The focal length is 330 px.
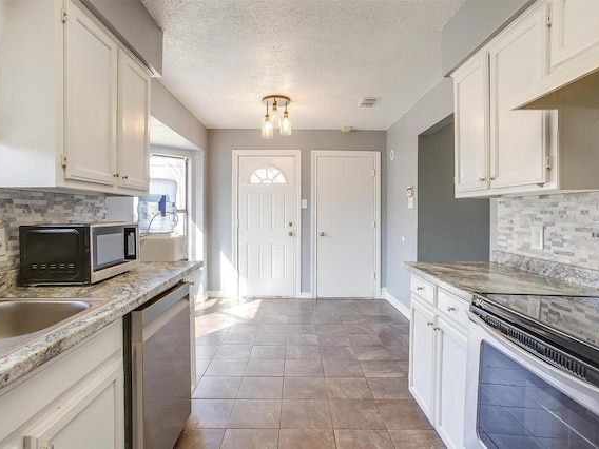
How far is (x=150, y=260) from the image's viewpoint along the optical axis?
2745mm

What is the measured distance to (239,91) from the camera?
3297 millimetres

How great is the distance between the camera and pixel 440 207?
3.64 m

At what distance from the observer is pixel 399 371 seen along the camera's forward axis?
2.57 metres

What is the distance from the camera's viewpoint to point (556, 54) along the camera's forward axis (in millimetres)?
1301

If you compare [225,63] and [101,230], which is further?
[225,63]

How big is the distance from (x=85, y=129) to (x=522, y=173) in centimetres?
196

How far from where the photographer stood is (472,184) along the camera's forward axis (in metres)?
1.87

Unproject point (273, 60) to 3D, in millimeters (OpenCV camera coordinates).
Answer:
(-202, -1296, 2652)

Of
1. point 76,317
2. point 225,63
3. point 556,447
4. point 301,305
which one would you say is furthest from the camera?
point 301,305

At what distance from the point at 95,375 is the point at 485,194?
1931 mm

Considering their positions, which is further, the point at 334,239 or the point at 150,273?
the point at 334,239

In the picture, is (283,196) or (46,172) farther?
(283,196)

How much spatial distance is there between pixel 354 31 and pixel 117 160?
5.57ft

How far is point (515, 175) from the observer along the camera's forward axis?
1537 millimetres

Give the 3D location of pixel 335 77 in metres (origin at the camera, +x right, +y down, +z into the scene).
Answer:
(0.32, -1.30, 2.96)

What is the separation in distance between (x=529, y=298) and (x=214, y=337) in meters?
2.78

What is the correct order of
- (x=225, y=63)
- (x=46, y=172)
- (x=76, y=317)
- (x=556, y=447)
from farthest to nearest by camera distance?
(x=225, y=63), (x=46, y=172), (x=76, y=317), (x=556, y=447)

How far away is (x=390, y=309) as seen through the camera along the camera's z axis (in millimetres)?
4256

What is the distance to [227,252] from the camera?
188 inches

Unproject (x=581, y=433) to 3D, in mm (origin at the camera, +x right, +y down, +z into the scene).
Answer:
(693, 514, 807)

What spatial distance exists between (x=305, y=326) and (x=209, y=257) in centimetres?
185

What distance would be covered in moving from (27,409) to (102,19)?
1.62m
